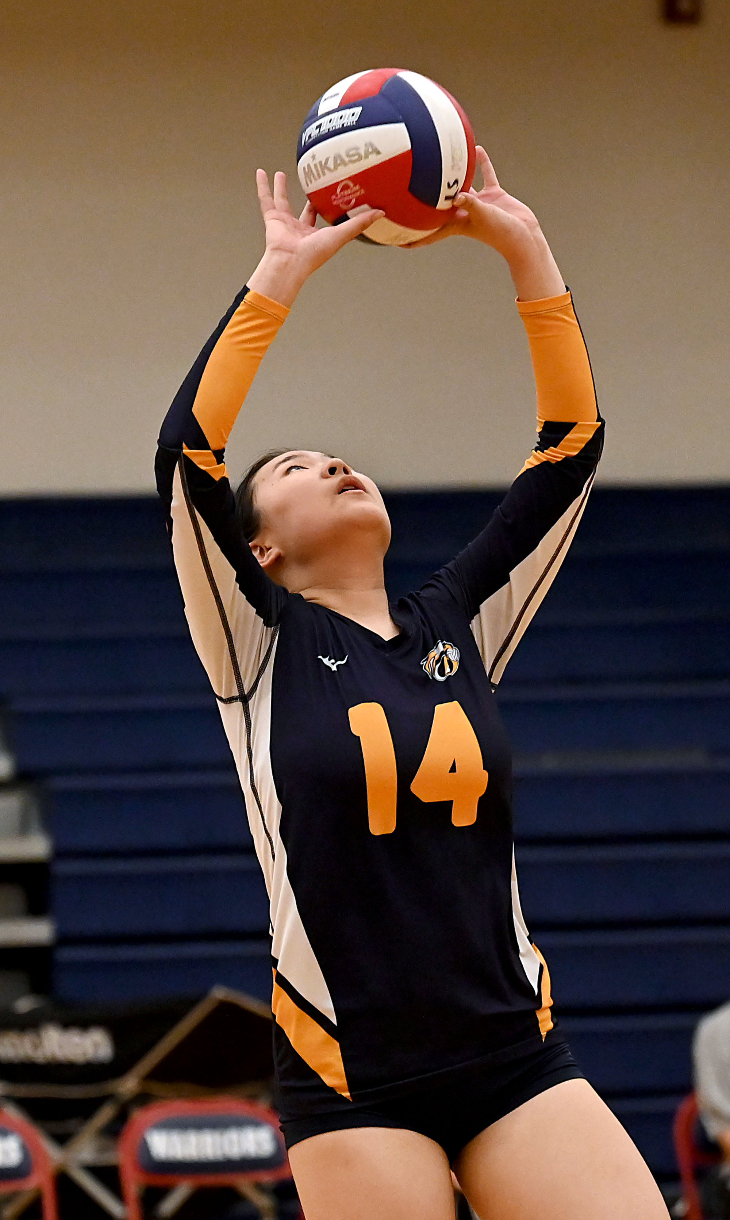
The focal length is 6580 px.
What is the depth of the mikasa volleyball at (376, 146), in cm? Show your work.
Endpoints: (297, 156), (475, 156)
True span: about 17.7 cm
Span in pixels = 475 - 297 = 178 px
Distance from the camera = focal length * true span / span in pixels = 6580 * 17.7 / 178 = 654.3 cm
